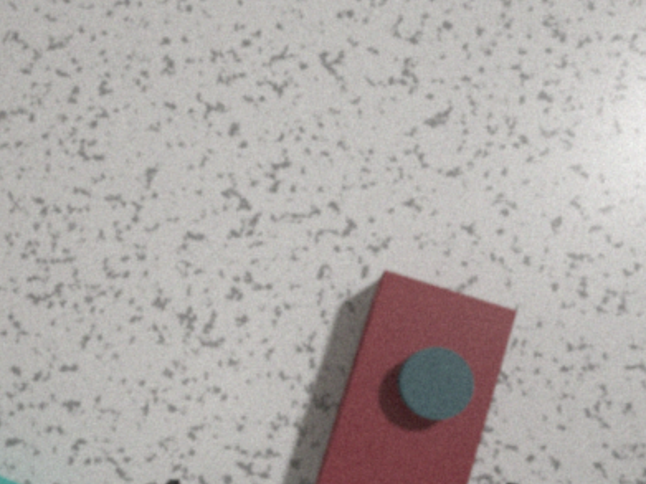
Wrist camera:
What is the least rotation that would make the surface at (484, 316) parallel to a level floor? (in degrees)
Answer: 0 deg
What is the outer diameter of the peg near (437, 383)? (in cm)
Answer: 1.8 cm
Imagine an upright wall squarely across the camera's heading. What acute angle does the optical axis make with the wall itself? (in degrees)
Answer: 14 deg
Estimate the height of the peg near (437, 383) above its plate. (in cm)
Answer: 0.6 cm
